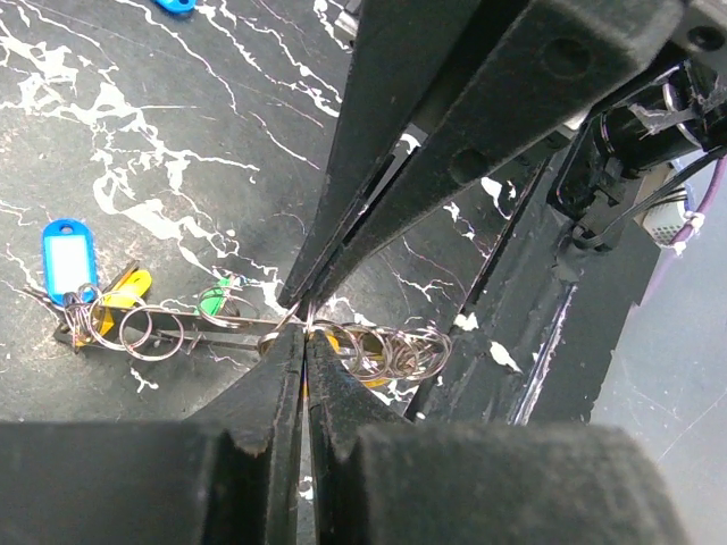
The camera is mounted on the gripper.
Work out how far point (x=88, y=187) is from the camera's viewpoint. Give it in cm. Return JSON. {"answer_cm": 23.9}
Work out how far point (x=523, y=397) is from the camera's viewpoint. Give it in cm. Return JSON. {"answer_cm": 34.0}
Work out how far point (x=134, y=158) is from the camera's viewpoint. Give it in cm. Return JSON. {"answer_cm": 25.3}
